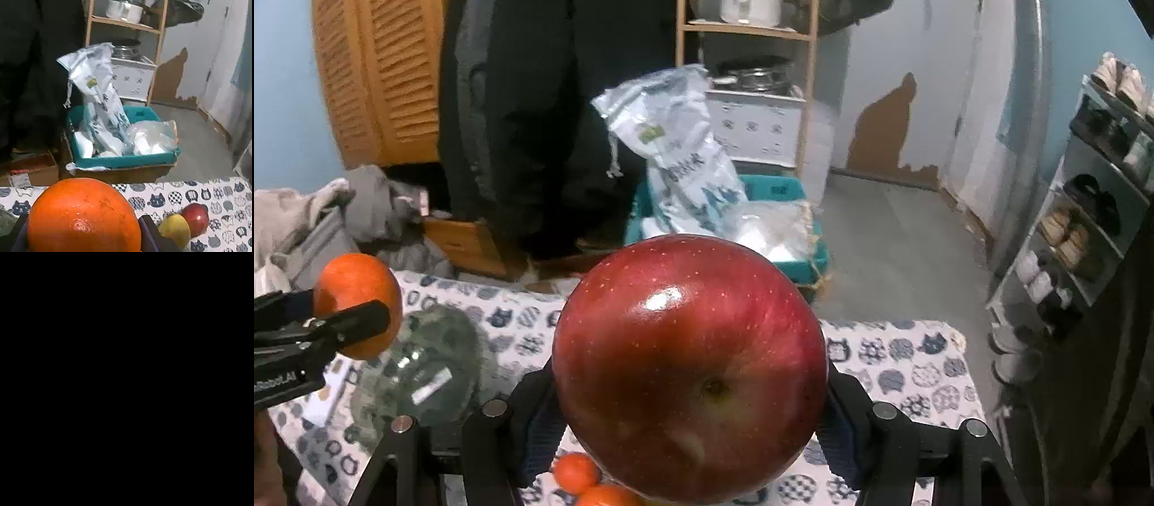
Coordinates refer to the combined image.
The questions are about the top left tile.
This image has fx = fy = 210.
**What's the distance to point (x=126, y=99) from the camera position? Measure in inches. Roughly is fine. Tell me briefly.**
It's 34 inches away.

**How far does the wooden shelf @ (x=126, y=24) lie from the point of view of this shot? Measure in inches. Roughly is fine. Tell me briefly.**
I'd say 29 inches.

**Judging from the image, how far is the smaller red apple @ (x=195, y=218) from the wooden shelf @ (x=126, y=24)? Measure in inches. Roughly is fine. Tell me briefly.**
Estimated: 27 inches.

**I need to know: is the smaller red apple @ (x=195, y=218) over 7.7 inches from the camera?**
yes

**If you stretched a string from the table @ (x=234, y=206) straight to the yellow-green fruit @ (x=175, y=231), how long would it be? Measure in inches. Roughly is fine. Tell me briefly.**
Around 11 inches.

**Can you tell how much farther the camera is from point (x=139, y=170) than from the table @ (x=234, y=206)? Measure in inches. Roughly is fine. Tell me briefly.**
Looks like 5 inches.

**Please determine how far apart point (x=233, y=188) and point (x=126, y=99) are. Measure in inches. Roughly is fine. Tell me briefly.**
They're about 21 inches apart.

